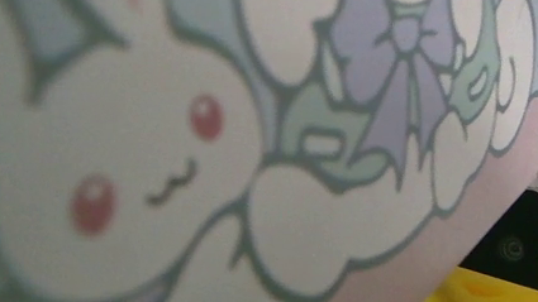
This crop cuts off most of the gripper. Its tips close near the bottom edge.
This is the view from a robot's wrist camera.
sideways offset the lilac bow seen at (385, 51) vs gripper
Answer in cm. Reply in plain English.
Around 1.1 centimetres right.
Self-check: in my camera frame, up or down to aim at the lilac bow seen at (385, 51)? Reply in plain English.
Looks like up.
